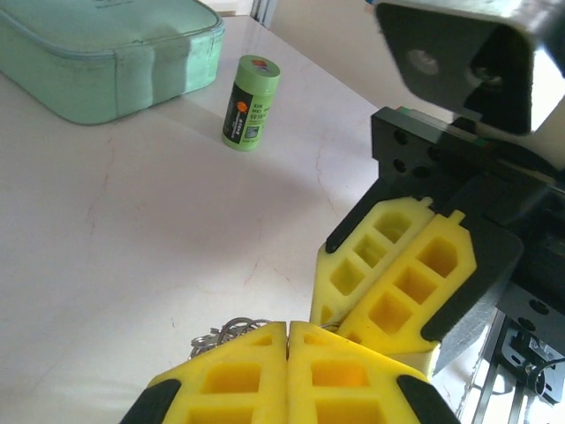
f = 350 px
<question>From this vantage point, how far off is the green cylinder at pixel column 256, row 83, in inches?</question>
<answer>15.2 in.</answer>
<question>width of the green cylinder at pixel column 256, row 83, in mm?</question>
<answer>48 mm.</answer>
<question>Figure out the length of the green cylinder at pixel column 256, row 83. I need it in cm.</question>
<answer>11.4 cm.</answer>
